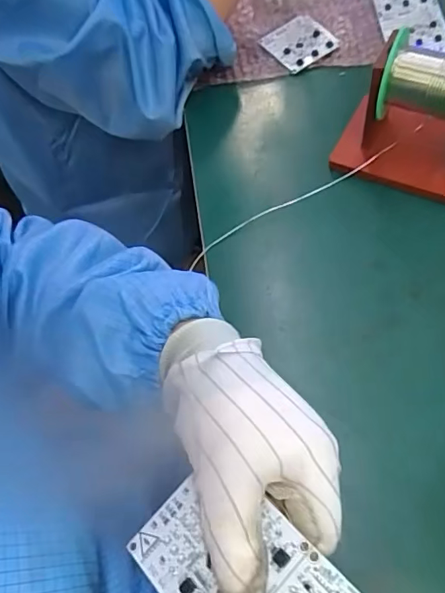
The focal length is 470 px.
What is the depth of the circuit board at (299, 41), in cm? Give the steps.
Edges: (275, 60), (325, 27)
Real size: about 6.7 cm
Size in pixels = sqrt((325 - 275)^2 + (60 - 27)^2) = 60 px
Depth = focal length * real size / size in pixels = 470 * 6.7 / 60 = 52.5 cm
